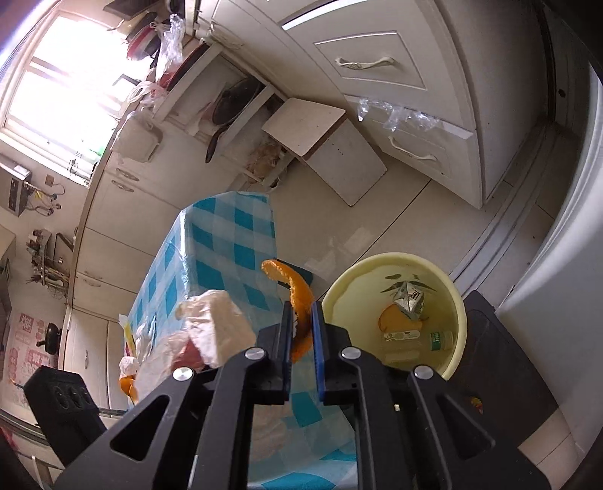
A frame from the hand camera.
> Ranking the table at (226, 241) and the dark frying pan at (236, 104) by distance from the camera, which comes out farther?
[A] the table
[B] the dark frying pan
B
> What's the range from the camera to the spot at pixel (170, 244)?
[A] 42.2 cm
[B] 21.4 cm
A
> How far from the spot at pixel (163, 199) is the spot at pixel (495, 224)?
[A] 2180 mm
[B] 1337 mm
B
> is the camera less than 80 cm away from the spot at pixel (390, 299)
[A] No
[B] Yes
B
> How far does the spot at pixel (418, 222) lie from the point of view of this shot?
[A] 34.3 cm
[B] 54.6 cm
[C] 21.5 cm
B
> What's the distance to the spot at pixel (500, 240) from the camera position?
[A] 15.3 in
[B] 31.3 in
A
